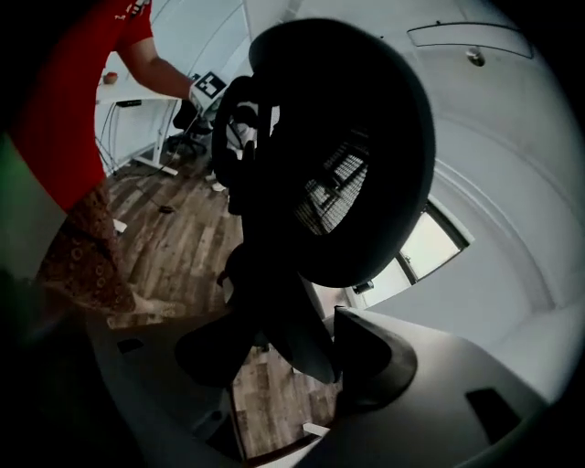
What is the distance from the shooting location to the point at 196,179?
1458 millimetres

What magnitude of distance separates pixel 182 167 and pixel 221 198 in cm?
72.1

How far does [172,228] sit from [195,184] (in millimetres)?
748

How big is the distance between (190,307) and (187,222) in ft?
2.403

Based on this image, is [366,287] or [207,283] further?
[366,287]

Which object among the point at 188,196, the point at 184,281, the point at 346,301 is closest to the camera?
the point at 184,281

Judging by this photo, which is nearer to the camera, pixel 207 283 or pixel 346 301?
pixel 207 283

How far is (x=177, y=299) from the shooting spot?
0.674 metres

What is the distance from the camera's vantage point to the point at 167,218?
93.9 centimetres

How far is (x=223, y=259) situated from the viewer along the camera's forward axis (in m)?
1.086

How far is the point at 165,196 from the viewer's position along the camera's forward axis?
3.393 ft

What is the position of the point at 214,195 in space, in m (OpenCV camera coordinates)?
(-0.938, -0.475, 1.496)

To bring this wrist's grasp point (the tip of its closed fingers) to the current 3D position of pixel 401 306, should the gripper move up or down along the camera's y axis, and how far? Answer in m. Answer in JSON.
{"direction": "down", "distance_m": 0.795}

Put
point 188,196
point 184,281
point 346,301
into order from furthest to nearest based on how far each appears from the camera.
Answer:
point 346,301 > point 188,196 > point 184,281

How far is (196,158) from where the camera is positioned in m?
1.724

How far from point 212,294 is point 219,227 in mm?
671

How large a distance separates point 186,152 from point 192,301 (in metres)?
2.185

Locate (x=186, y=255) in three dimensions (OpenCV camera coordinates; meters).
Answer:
(-0.803, 0.157, 0.886)

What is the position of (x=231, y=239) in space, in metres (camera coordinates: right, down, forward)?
(-0.589, 0.051, 1.272)

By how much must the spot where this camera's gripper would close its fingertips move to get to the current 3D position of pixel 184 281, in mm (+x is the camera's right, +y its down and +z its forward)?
(-728, 262, 664)

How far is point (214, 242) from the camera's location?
1125 millimetres

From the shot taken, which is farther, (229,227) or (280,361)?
(229,227)

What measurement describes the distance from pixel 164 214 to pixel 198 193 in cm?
51.4

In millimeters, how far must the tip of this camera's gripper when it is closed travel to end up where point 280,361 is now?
1123

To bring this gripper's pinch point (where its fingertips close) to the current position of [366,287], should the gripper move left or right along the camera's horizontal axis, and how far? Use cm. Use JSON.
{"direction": "right", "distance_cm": 112.8}

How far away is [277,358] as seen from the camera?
806 millimetres

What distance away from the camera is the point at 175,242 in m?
0.882
